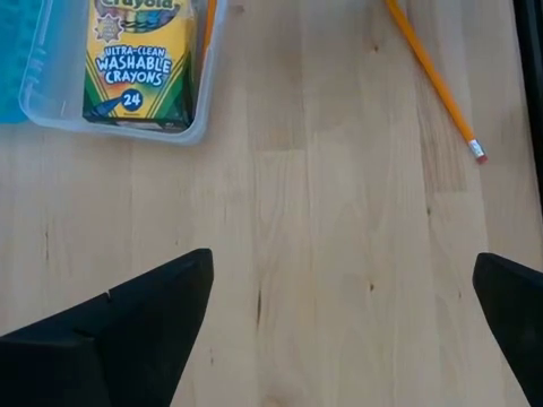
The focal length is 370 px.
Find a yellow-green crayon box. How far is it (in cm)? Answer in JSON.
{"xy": [140, 92], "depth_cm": 26.0}
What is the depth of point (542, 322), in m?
0.078
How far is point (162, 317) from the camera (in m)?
0.078
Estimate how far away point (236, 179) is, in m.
0.291
